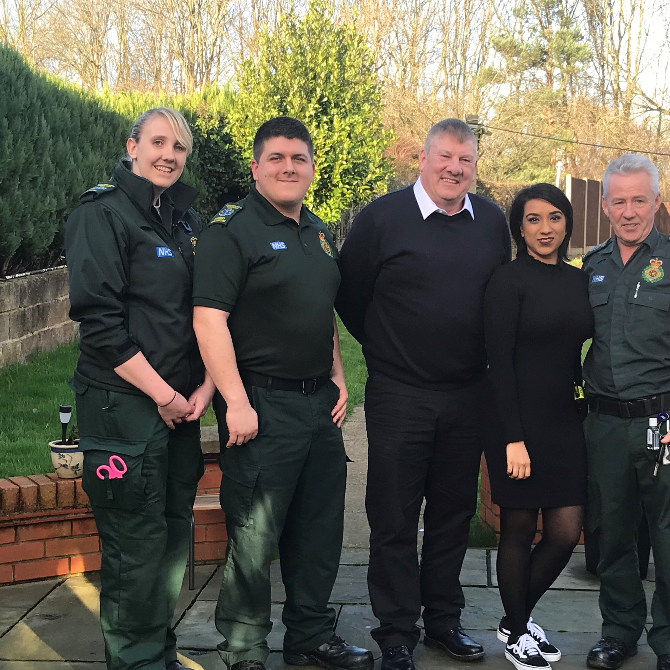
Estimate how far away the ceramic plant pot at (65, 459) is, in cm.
406.6
